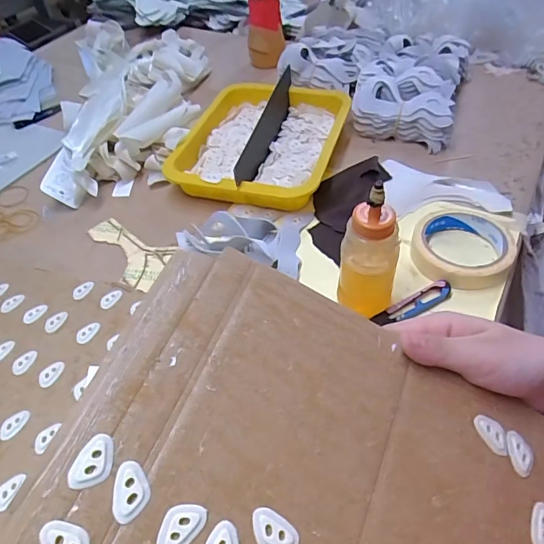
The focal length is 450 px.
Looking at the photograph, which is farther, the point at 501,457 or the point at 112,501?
the point at 501,457

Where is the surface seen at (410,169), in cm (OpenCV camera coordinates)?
(17.1, -12.6, 56.8)

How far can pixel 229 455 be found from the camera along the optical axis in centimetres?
23.4

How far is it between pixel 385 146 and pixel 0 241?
514 mm

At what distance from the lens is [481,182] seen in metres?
0.549

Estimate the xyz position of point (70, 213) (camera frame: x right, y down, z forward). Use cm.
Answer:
(-25.5, -7.4, 56.8)

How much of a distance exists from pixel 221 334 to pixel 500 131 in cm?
55.8

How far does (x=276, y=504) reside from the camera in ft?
0.759

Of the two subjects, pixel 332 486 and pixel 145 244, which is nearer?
pixel 332 486

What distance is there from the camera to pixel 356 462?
0.828 feet

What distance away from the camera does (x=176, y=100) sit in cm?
69.1

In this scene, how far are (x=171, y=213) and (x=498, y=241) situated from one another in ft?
1.216

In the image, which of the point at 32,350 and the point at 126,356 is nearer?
the point at 126,356

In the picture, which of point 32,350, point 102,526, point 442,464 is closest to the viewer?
point 102,526

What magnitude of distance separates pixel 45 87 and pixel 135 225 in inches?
17.75

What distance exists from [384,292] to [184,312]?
8.80 inches

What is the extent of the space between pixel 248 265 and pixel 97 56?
753mm

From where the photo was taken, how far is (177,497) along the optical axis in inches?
8.63

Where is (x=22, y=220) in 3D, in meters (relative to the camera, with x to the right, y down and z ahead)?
(-0.316, -0.065, 0.566)

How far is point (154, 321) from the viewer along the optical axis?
25.2 centimetres

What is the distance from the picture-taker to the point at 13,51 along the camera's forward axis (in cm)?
86.6

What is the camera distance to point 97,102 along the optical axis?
645 millimetres

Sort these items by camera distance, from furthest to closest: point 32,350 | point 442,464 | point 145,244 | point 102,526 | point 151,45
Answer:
point 151,45 > point 145,244 > point 32,350 > point 442,464 > point 102,526
